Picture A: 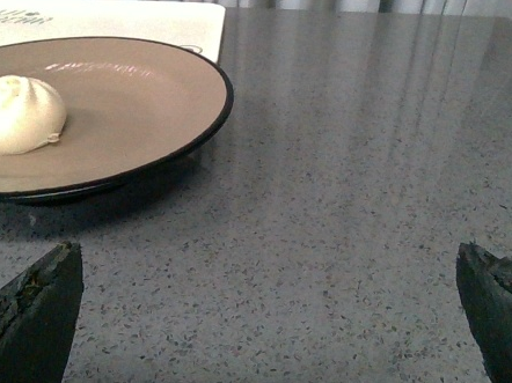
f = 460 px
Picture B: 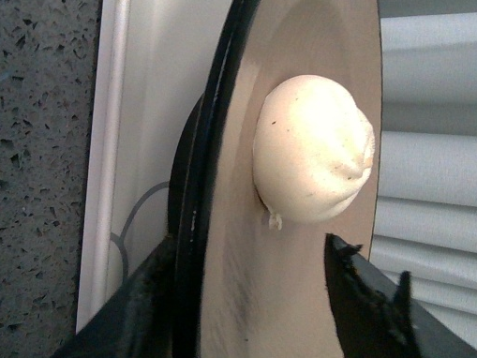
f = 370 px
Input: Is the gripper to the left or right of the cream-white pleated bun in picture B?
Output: left
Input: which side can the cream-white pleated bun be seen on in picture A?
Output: left
